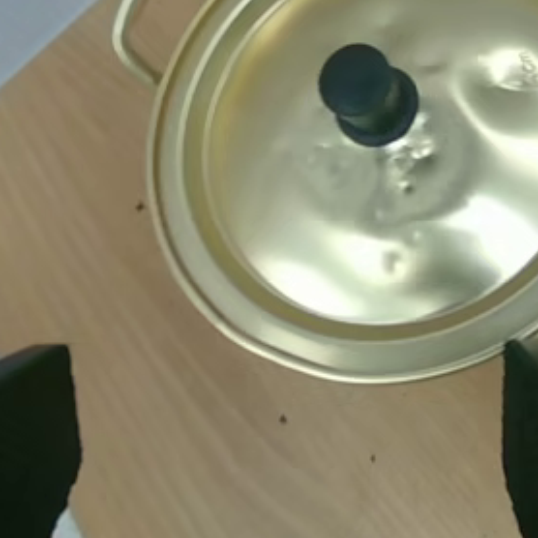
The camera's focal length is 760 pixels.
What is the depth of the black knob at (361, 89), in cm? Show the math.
Real size ≈ 3.4 cm
Edges: (329, 57), (406, 134)
Apparent size = √((406 − 329)² + (134 − 57)²) = 109 px
Depth = focal length × real size / apparent size = 760 × 3.4 / 109 = 23.7 cm
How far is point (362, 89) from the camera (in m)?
0.220
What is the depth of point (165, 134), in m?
0.269
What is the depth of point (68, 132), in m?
0.377
